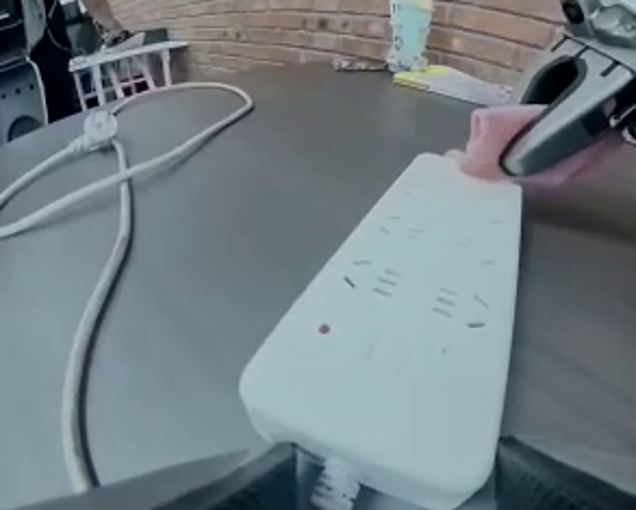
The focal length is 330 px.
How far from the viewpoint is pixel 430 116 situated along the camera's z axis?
1.424 feet

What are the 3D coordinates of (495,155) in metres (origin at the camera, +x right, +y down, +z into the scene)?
(0.118, -0.071, 0.198)

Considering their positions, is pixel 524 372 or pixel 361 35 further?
pixel 361 35

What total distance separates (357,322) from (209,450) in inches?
2.94

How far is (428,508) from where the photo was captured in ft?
0.288

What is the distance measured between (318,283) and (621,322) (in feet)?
0.583

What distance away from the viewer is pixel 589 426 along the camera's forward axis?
98mm

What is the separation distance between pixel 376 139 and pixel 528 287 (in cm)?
24.2

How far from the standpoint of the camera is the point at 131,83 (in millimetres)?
1613

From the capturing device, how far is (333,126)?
38.2cm

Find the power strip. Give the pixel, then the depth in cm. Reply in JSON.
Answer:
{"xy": [406, 285], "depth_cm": 13.4}

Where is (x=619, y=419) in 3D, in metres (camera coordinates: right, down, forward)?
(0.132, 0.074, 0.096)

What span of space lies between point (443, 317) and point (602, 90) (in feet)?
0.558

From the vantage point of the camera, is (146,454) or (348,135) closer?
(146,454)

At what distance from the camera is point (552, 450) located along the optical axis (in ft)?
0.199

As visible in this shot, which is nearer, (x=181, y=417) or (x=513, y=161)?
(x=181, y=417)

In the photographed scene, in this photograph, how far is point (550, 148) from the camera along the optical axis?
0.172 meters

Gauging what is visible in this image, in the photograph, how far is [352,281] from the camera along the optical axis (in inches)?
5.39
